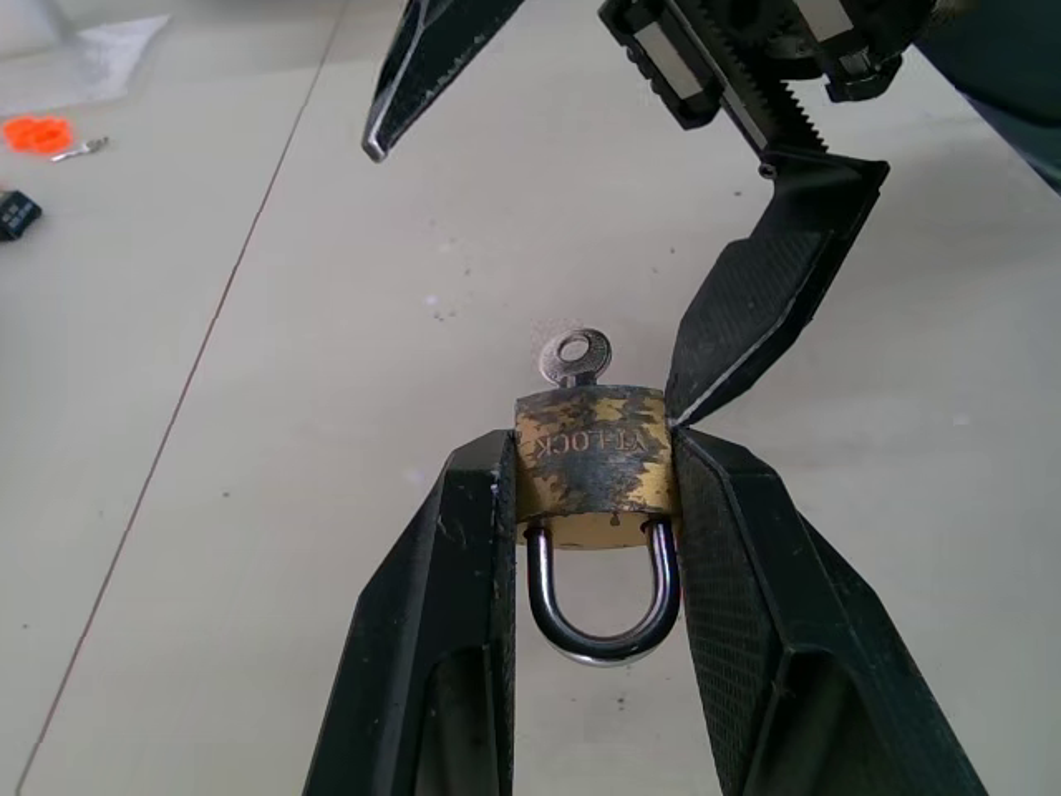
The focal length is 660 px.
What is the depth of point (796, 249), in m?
0.131
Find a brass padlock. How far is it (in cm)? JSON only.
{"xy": [591, 468], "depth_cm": 9.2}
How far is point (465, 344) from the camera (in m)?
0.266
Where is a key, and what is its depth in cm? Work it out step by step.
Pixel: (574, 357)
Opposite edges: (539, 358), (610, 358)
Span in the image = 610 - 539 = 71 px
Real span ≈ 1.2 cm
Depth = focal length × real span / span in the image = 660 × 1.2 / 71 = 11.2 cm
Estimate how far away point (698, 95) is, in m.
0.146
